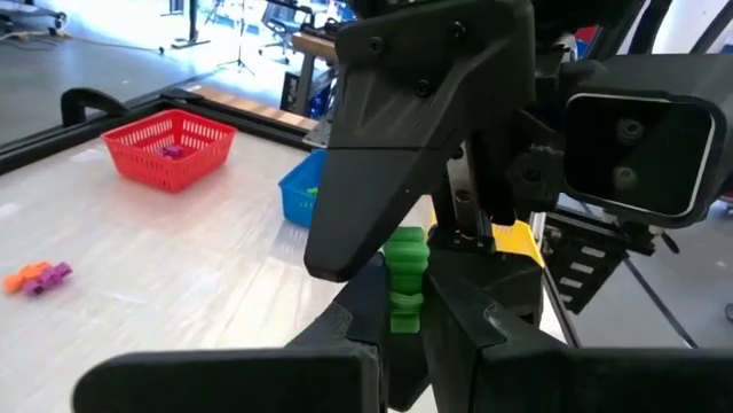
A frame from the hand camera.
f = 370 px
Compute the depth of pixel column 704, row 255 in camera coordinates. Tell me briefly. 3.250 m, roughly.
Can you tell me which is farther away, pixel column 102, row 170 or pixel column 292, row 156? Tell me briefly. It's pixel column 292, row 156.
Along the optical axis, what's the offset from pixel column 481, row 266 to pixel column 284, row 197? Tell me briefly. 0.328 m farther.
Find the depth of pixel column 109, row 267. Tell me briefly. I'd say 0.379 m.
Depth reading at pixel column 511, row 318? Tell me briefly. That's 0.069 m.
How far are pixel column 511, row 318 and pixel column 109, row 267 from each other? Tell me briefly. Looks like 0.430 m.
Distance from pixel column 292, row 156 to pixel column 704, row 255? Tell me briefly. Close to 4.054 m.
